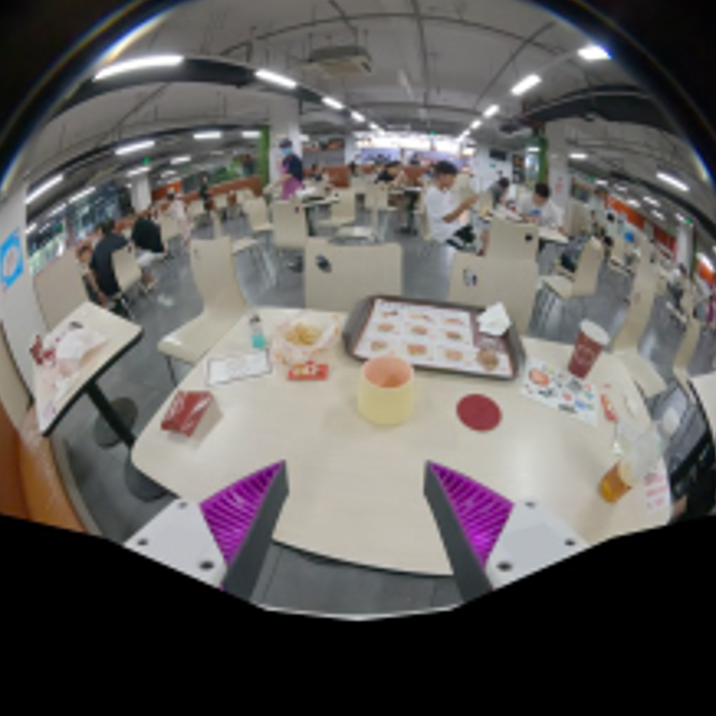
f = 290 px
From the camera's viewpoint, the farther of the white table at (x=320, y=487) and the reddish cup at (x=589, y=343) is the reddish cup.
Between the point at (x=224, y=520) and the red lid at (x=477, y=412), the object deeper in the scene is the red lid at (x=477, y=412).
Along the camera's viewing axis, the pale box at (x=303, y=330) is 65.6 cm out.
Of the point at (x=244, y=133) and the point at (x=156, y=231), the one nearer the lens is the point at (x=156, y=231).
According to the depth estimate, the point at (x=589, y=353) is 50.5 cm from the camera.
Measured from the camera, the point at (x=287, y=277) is 324.6 cm away.
